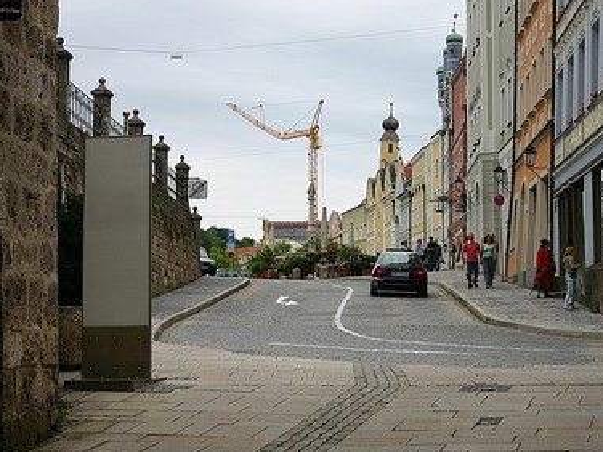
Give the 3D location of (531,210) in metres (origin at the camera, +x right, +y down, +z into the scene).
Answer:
(7.33, -0.48, 42.93)

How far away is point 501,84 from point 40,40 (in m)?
44.8

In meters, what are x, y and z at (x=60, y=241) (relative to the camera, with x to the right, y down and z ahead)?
(-3.46, 0.22, 19.63)

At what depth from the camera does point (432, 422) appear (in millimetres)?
11828

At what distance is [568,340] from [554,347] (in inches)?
59.4

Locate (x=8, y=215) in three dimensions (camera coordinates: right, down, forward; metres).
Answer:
(-2.21, -0.08, 10.32)

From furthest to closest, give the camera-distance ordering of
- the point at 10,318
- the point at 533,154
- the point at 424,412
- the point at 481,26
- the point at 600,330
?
the point at 481,26 > the point at 533,154 > the point at 600,330 > the point at 424,412 > the point at 10,318

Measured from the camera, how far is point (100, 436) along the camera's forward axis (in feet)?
37.0

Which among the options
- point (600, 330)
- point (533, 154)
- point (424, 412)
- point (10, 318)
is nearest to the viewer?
point (10, 318)

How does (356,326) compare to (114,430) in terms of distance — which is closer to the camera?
(114,430)

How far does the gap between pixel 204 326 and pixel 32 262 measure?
17.4 metres

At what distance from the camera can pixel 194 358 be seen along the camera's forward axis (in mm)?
19328

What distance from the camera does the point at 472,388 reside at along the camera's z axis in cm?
1442

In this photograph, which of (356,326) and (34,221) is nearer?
(34,221)

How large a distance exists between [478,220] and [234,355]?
132 ft

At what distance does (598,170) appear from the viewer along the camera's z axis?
3015 centimetres

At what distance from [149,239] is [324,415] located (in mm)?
3102

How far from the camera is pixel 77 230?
2018 cm

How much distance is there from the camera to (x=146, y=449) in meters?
10.6

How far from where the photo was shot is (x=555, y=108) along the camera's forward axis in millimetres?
37479

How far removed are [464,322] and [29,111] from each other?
19.0 metres

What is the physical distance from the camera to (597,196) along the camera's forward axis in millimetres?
30451
